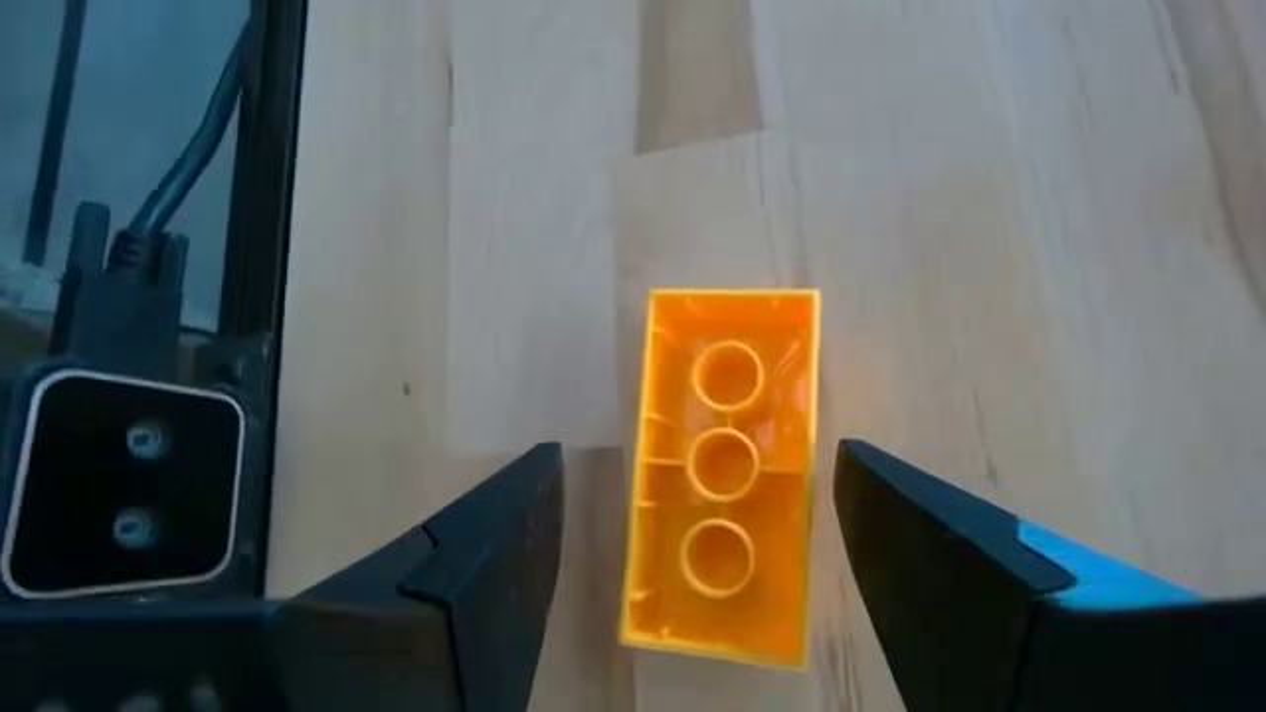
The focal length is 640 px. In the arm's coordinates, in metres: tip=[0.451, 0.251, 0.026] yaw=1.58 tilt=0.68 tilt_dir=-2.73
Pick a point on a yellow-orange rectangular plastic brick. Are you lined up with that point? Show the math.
Yellow-orange rectangular plastic brick: pixel (726, 414)
Where the gripper would land if lowered straight down: (710, 469)
Gap right in the image ≈ 0.003 m
Gap up in the image ≈ 0.010 m
Image right, in the arm's axes = (cos(yaw), sin(yaw)) = (cos(1.58), sin(1.58)) = (-0.009, 1.000)
Image up, in the arm's axes = (-sin(yaw), cos(yaw)) = (-1.000, -0.009)
Move = gap right · image right + gap up · image up = 0.003 · (-0.009, 1.000) + 0.010 · (-1.000, -0.009) = (-0.010, 0.003) m
New position = tip + move = (0.451, 0.251) + (-0.010, 0.003) = (0.441, 0.254) m
Length of the move = √((-0.010)² + 0.003²) = 0.010 m
Lined up (within 0.02 m)? 0.010 < 0.02, so yes
